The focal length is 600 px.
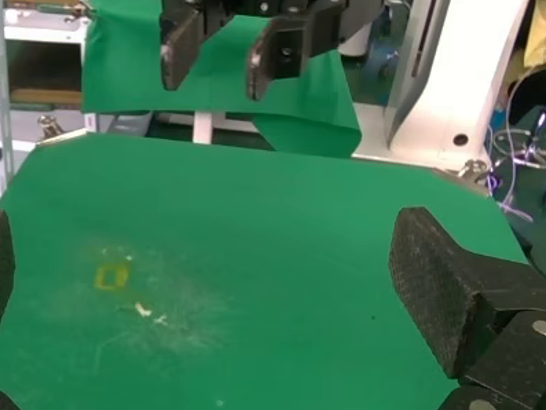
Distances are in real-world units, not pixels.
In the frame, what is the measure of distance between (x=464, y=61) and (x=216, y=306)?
1.407 m

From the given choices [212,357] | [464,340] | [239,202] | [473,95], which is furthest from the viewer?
[473,95]

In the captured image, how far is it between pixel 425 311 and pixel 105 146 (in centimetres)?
66.9

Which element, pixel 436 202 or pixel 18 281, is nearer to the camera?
pixel 18 281

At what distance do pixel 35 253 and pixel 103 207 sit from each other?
0.105 meters

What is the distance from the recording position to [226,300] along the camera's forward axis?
0.573 metres

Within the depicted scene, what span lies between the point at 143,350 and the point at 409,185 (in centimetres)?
43.7

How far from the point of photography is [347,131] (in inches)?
54.18

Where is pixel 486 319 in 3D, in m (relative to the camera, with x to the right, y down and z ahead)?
(0.040, 0.022, 0.127)

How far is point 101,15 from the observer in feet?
4.072

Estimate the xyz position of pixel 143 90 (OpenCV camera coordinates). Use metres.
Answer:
(-0.301, -0.266, 1.354)

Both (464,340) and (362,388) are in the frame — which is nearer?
(464,340)

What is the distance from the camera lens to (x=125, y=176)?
0.711m

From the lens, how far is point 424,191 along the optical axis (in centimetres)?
79.4

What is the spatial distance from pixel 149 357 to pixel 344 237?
0.904 feet

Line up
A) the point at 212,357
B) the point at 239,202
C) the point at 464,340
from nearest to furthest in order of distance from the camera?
the point at 464,340 < the point at 212,357 < the point at 239,202

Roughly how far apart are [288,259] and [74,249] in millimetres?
220

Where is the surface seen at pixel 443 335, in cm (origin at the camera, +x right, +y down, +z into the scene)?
(3.6, 2.8, 14.1)

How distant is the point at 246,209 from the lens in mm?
698

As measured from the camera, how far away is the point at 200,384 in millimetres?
490

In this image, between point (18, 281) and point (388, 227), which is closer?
point (18, 281)

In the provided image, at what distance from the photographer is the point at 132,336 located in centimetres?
51.5

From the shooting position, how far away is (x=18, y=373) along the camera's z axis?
0.459 metres
